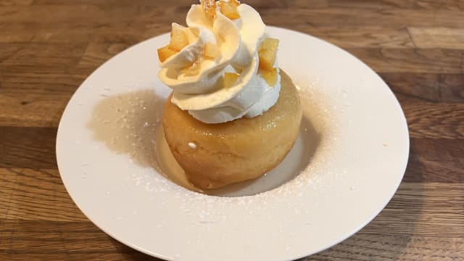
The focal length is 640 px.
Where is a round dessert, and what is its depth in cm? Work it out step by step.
Position in the image: (233, 141)
Opposite edges: (174, 155), (300, 122)
Size in the image = √((300 - 174)² + (155 - 122)²) = 130 px
True size ≈ 7.1 cm
Depth = focal length · true size / size in the image = 640 · 7.1 / 130 = 35.0 cm
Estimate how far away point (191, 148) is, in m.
0.347
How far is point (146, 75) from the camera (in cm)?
40.6
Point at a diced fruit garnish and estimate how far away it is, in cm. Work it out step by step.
Position in the image: (267, 53)
Opposite edges: (264, 69), (270, 38)
Size in the image = √((270 - 264)² + (69 - 38)²) = 32 px
True size ≈ 1.7 cm
Depth = focal length · true size / size in the image = 640 · 1.7 / 32 = 34.0 cm
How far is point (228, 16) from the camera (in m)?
0.347
